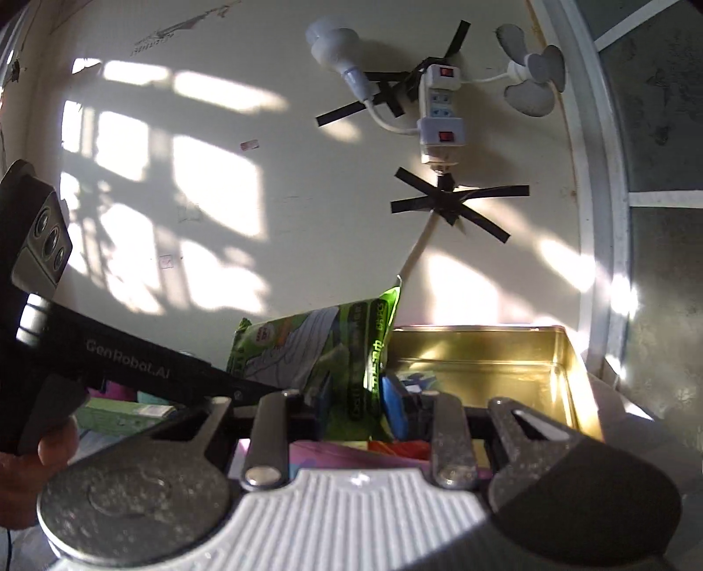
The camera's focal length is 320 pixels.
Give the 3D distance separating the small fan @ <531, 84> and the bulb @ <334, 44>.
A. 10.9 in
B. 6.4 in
A
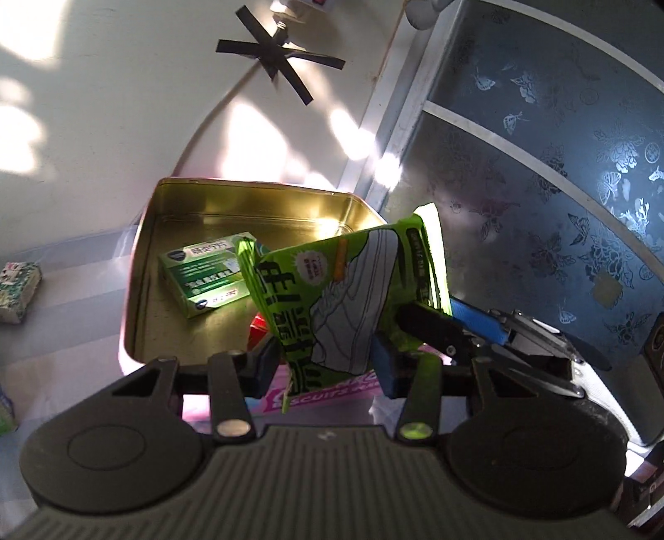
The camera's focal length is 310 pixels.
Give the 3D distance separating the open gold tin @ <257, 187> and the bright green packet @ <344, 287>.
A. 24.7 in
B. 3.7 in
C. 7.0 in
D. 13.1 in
D
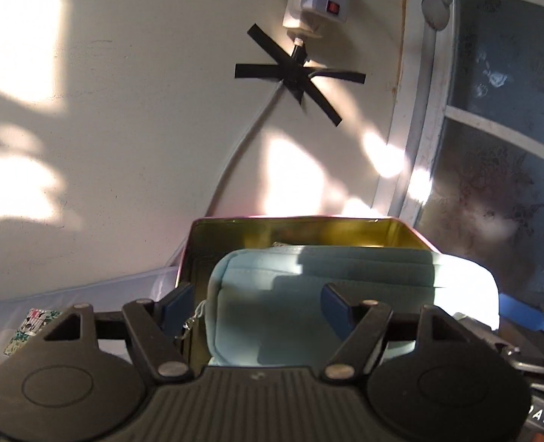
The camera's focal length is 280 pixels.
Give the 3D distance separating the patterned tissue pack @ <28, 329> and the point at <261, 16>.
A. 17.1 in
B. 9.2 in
A
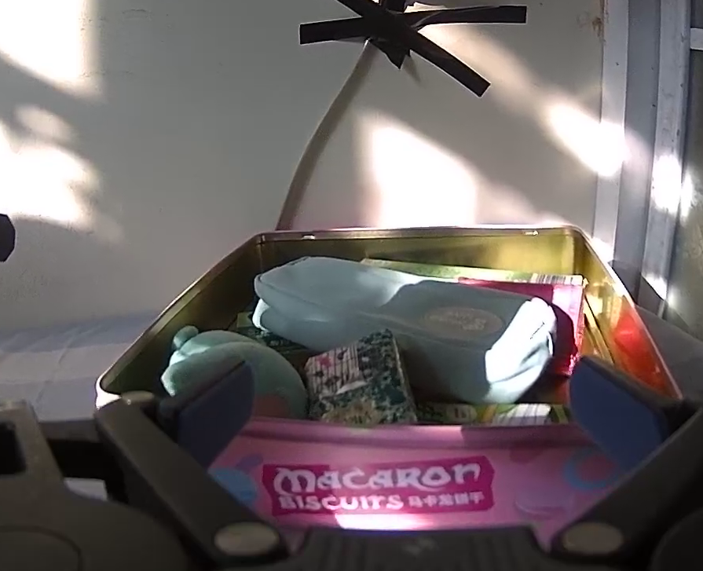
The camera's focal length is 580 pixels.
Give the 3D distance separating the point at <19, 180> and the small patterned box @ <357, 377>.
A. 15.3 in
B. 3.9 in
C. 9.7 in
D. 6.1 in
A
